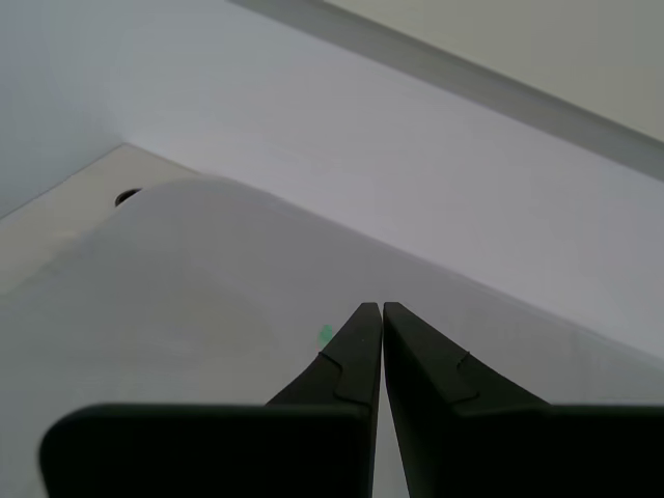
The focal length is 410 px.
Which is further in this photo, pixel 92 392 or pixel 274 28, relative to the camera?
pixel 274 28

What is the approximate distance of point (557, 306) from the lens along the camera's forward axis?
0.607 meters

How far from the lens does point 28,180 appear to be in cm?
54.1

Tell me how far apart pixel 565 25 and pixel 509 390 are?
1.357ft

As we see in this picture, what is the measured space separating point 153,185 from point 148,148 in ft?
0.239

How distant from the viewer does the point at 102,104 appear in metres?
0.586

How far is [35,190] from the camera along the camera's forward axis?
0.529 meters

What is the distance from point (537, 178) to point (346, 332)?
490 mm

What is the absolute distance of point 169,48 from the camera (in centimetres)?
50.8

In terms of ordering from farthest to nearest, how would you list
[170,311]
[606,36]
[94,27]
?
1. [94,27]
2. [170,311]
3. [606,36]

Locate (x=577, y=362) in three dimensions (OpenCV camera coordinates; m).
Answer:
(0.333, 0.153, 0.565)

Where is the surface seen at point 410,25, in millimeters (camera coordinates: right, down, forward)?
(69, -218, 388)

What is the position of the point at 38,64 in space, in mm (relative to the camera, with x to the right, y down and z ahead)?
(-418, -263, 567)

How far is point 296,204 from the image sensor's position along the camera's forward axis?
61.6cm

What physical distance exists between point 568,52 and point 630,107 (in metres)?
0.083

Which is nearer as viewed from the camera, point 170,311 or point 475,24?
point 475,24

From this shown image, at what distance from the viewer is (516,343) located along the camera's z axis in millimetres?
556

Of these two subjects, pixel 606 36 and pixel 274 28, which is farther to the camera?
pixel 274 28

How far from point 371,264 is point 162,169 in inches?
13.60

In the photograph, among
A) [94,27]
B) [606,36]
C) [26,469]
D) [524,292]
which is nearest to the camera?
[26,469]

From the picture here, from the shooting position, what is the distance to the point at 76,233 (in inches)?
19.17

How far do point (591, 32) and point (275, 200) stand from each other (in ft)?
1.412

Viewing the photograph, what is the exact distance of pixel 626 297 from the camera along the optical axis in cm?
56.7
